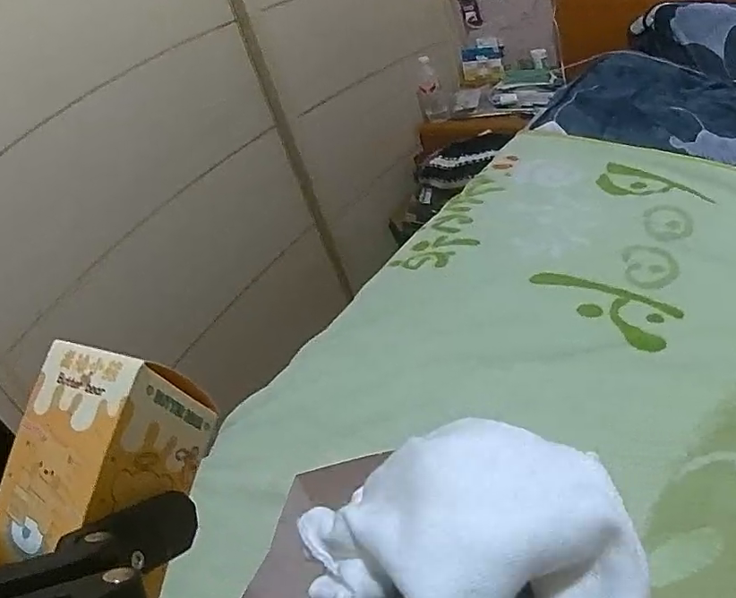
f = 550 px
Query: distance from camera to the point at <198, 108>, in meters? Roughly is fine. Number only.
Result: 1.13
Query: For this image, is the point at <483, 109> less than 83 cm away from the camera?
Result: no
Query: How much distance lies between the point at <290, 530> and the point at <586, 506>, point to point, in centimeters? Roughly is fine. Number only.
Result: 22
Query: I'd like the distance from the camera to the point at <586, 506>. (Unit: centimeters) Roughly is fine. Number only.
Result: 10
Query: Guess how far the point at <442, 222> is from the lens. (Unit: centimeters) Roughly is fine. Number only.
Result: 84
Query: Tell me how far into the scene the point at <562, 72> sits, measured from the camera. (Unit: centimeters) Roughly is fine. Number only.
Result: 164
